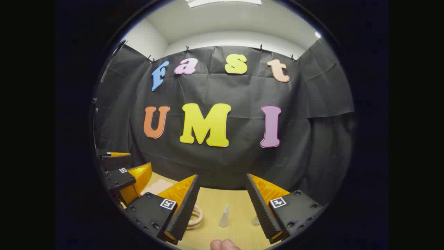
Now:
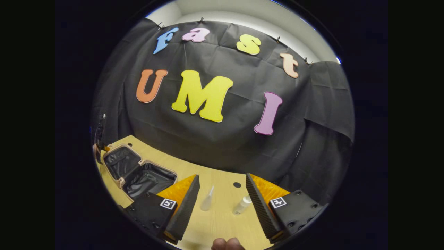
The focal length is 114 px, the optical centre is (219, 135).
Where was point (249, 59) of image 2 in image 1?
[240, 79]
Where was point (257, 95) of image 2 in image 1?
[255, 112]
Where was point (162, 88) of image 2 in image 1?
[167, 123]
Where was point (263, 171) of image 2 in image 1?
[280, 183]
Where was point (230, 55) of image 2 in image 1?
[221, 80]
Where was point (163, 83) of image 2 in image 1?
[168, 118]
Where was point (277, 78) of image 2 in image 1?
[271, 89]
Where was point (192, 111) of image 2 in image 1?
[199, 141]
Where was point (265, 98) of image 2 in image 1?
[264, 112]
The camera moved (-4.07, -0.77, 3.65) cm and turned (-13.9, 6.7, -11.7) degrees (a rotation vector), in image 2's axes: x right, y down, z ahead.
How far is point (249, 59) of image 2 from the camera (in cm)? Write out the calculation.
Match in image 1: (240, 79)
Lens distortion: too large to triangulate
Depth by eye ~ 64.7 cm
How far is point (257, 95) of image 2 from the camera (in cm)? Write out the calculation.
Match in image 1: (255, 112)
Lens distortion: too large to triangulate
Depth by eye ~ 69.7 cm
